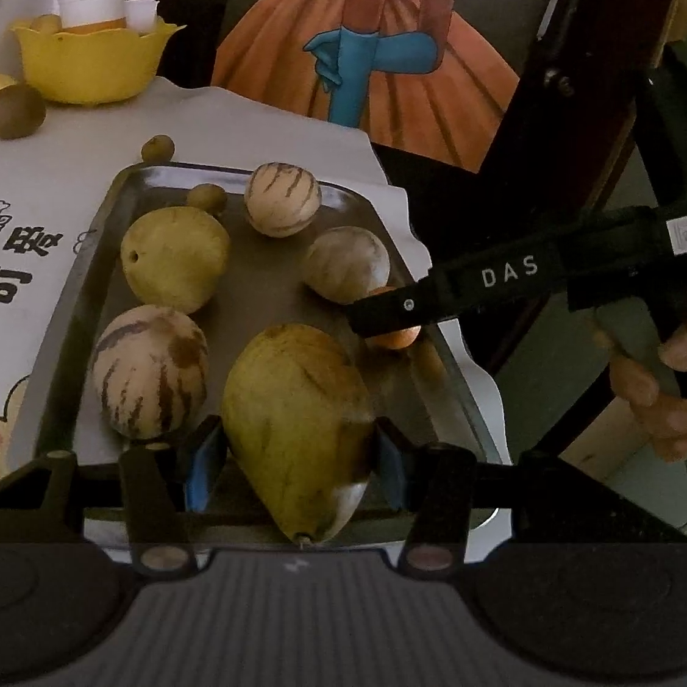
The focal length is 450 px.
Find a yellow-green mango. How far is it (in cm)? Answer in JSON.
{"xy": [300, 431], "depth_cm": 12.5}
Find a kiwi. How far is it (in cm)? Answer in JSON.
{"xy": [13, 111], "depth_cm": 33.1}
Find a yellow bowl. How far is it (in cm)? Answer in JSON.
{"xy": [92, 63], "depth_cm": 38.7}
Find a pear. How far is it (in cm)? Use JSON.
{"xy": [175, 258], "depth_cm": 19.9}
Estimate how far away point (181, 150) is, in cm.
39.9
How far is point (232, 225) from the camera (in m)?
0.31
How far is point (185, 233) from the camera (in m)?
0.20
